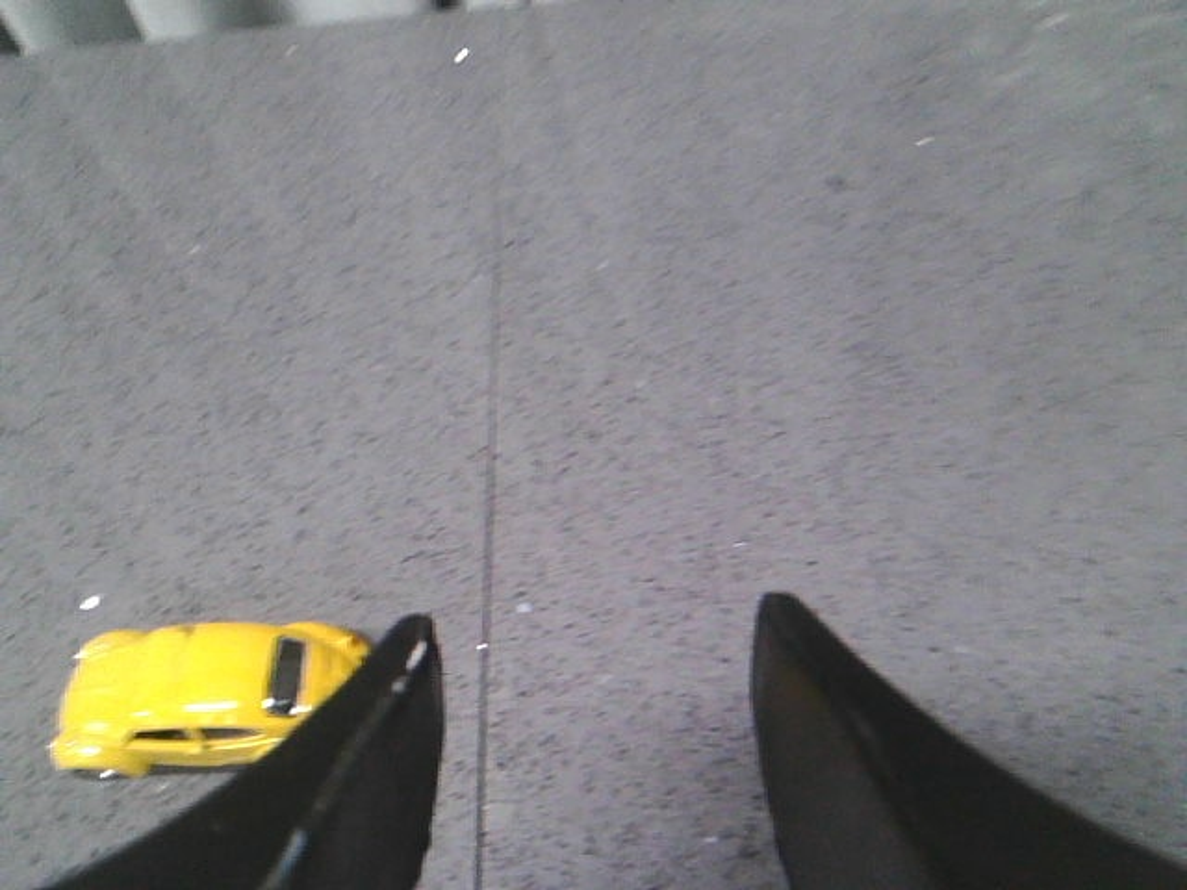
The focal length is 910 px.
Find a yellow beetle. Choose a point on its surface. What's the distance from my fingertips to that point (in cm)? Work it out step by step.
Where the fingertips would meet: pixel (611, 674), depth ≈ 11.7 cm
Yellow beetle: pixel (188, 694), depth ≈ 29.3 cm
Ahead = object depth - fingertip depth = 29.3 - 11.7 = 17.6 cm
Right of the fingertips ≈ -13.0 cm
Down from the fingertips ≈ 5.4 cm
Straight-line distance = √(ahead² + right² + down²) = √(17.6² + (-13.0)² + 5.4²) = 22.5 cm
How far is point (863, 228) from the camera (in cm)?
42.8
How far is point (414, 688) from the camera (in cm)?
9.7
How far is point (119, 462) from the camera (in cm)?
39.4
